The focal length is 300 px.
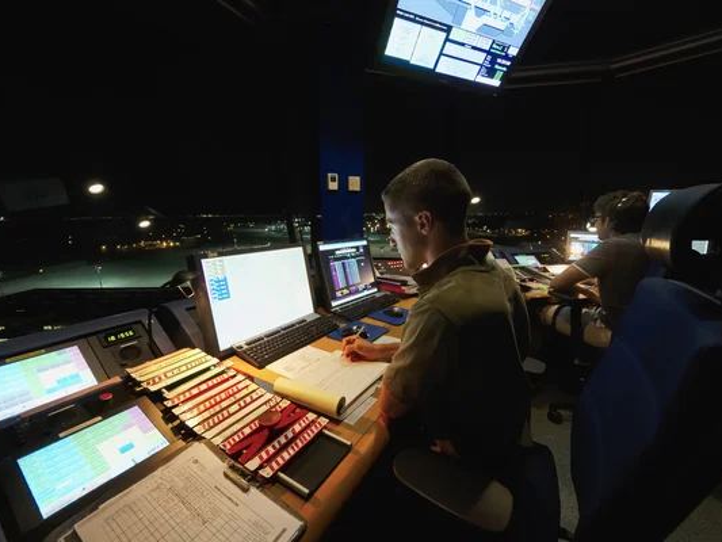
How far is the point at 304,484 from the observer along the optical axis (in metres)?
0.64

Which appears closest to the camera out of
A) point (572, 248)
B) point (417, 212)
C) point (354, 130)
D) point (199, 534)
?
point (199, 534)

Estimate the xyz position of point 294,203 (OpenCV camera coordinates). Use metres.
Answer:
(-0.64, -0.63, 2.76)

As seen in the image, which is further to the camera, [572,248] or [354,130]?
[572,248]

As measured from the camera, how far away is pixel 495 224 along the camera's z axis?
4930 mm

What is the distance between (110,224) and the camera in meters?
4.73

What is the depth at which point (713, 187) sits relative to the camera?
62cm

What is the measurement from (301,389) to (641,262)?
2562 millimetres

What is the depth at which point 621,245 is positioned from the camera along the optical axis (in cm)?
226

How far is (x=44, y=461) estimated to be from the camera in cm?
56

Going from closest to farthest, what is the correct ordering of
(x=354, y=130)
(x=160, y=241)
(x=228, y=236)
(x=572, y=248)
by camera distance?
(x=354, y=130) < (x=572, y=248) < (x=228, y=236) < (x=160, y=241)

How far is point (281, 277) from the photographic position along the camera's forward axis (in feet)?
4.75

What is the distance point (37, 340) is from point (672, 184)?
591cm

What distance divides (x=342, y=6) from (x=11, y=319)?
15.1ft

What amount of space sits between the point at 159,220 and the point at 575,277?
454 cm

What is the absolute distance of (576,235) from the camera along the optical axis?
3.57 meters

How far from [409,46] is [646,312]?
2.25 metres

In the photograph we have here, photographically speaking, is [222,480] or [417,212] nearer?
[222,480]

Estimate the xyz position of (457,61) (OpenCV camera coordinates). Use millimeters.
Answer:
(749, -1656, 2392)

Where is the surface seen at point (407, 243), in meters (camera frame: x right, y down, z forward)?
(0.18, -0.11, 1.20)

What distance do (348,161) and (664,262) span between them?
84.3 inches

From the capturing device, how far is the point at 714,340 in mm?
543

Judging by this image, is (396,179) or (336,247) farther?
(336,247)
